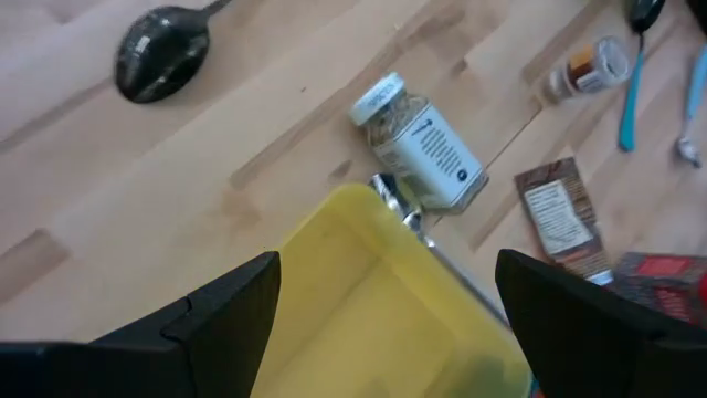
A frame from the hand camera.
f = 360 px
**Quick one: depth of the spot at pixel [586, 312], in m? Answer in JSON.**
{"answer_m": 0.070}

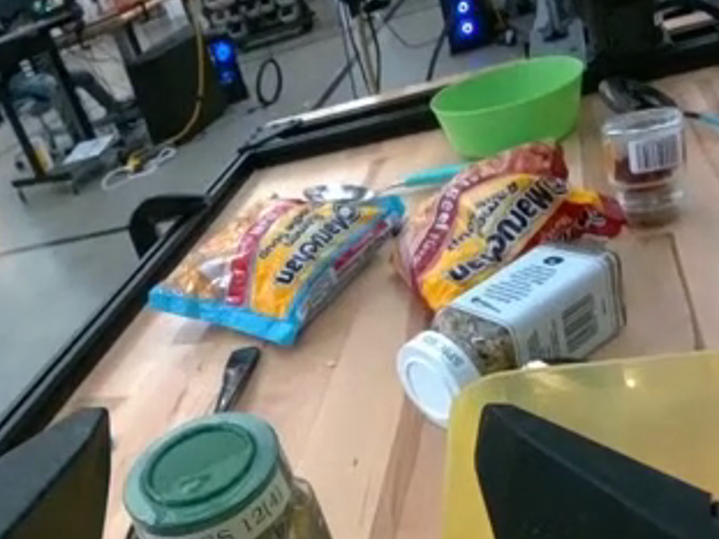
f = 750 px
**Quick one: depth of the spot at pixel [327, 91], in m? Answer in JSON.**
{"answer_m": 4.558}

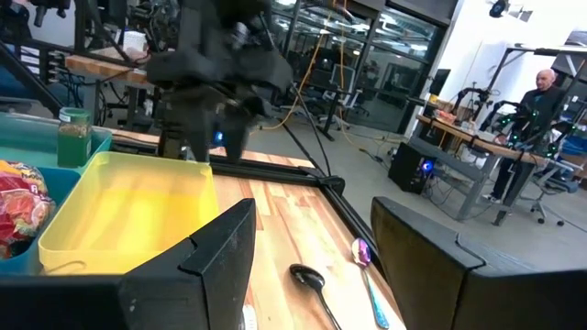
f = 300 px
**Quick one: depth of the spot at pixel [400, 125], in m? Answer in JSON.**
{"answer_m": 5.408}

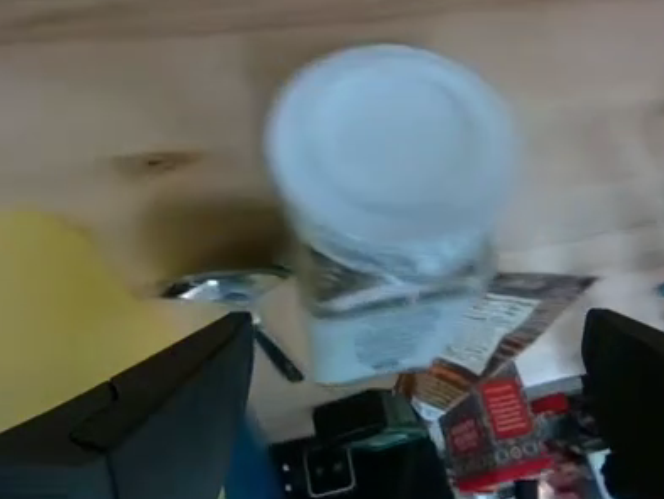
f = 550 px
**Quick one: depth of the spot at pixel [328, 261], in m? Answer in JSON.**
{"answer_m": 0.106}

